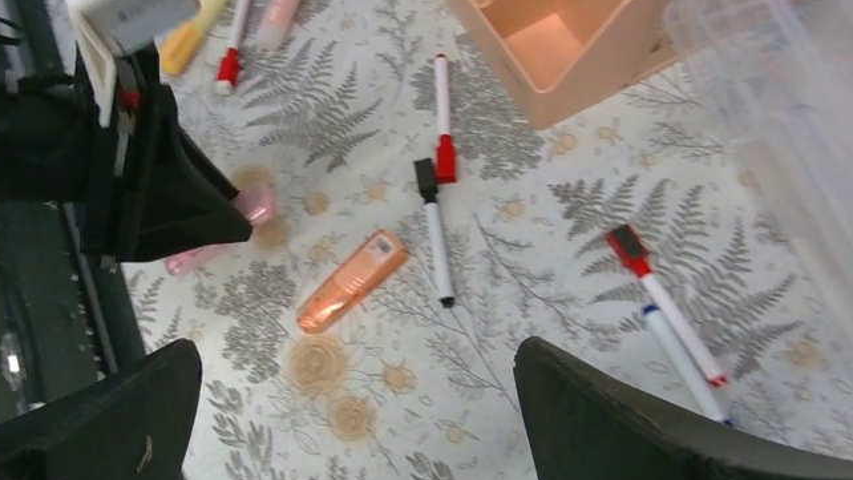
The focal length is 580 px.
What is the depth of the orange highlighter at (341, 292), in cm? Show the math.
Physical span ≈ 8.5 cm
Endpoints: (303, 329), (398, 239)
Span in pixels = √((398 - 303)² + (329 - 239)²) = 131 px
Depth = focal length · physical span / span in pixels = 580 · 8.5 / 131 = 37.6 cm
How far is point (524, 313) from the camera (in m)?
0.354
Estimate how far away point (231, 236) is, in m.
0.352
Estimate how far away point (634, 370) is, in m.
0.328
